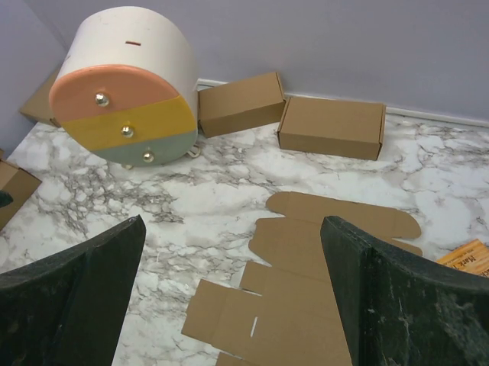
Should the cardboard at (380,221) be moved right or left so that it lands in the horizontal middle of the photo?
left
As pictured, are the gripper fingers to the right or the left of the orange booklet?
left
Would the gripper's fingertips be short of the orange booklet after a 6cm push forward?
yes
